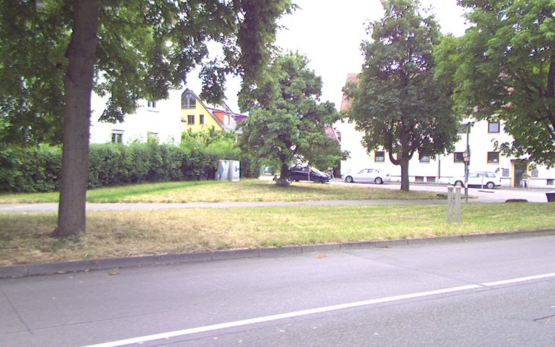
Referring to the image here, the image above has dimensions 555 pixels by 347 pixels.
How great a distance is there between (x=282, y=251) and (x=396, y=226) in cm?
419

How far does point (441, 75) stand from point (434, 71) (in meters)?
0.48

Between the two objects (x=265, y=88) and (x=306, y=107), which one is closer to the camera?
(x=265, y=88)

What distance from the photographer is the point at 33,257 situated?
7306 millimetres

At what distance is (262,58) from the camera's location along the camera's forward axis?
973 cm

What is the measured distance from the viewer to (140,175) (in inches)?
1088

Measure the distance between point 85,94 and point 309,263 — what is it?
489 cm

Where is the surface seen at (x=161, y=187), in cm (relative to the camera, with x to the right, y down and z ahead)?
(-569, 65, 2402)

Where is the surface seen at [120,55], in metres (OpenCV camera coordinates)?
(-3.89, -2.80, 12.05)

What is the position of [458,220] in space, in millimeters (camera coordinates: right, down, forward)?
(5446, 1348, 15354)

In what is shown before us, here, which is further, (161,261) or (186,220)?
(186,220)

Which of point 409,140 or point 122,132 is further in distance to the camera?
point 409,140

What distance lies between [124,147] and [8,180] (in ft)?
20.7

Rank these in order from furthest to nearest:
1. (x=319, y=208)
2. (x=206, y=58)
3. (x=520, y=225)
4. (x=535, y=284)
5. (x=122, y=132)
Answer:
(x=122, y=132) > (x=319, y=208) > (x=520, y=225) > (x=206, y=58) > (x=535, y=284)

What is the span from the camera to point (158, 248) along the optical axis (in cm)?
846

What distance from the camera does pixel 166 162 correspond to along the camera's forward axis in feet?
95.2

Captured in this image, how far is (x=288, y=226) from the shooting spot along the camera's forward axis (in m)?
12.0

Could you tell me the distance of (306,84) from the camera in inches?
1267

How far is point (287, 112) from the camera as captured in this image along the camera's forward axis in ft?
90.7

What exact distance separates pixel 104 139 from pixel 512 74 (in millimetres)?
19057

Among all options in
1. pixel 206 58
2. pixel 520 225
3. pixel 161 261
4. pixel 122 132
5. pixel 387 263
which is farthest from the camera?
pixel 122 132

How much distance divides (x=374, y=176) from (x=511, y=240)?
35055mm

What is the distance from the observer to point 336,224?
1301cm
